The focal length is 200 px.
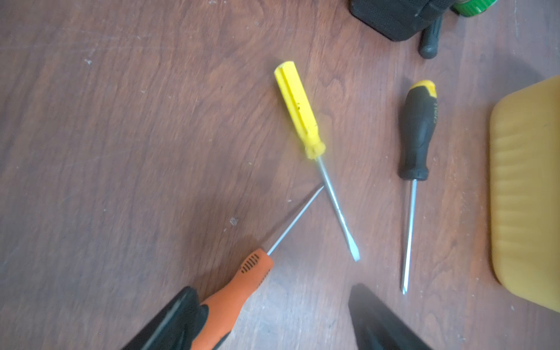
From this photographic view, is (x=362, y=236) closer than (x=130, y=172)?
No

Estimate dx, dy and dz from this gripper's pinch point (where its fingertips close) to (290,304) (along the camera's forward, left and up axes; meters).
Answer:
(0.057, -0.011, -0.041)

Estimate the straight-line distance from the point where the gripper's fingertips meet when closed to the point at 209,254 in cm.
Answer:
6.1

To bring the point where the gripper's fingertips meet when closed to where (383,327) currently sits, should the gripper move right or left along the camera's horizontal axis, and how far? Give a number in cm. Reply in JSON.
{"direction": "right", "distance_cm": 3.7}

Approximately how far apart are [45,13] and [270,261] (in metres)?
0.196

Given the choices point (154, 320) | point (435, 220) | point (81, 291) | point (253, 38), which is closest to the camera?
point (154, 320)

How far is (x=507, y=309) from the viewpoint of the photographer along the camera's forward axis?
236 millimetres

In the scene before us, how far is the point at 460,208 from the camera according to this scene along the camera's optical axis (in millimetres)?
220

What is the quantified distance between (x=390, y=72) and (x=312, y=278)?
7.88 inches

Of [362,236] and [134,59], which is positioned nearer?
[134,59]

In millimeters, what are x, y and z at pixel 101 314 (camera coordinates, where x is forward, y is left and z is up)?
(115, 103, -75)

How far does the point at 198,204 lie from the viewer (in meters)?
0.135

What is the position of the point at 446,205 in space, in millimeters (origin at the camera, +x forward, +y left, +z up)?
(213, -186, -27)

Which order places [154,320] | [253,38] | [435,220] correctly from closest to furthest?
[154,320]
[253,38]
[435,220]

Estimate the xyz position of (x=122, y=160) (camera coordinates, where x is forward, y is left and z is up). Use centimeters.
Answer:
(12.3, 9.6, 1.1)

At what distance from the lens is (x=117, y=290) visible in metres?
0.118

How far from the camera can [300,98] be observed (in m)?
0.145

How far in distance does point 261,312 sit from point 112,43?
198 mm

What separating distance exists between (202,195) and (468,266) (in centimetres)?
29.0

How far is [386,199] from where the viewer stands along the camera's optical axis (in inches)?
7.42

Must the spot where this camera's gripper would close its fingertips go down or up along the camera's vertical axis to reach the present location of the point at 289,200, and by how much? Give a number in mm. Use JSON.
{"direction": "up", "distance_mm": 34}

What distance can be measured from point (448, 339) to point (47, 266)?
341 millimetres

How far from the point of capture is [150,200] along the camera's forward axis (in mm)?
126

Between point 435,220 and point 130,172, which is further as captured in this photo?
point 435,220

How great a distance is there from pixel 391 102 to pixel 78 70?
0.815 feet

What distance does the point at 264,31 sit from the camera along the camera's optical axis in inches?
6.20

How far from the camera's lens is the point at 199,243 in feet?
0.440
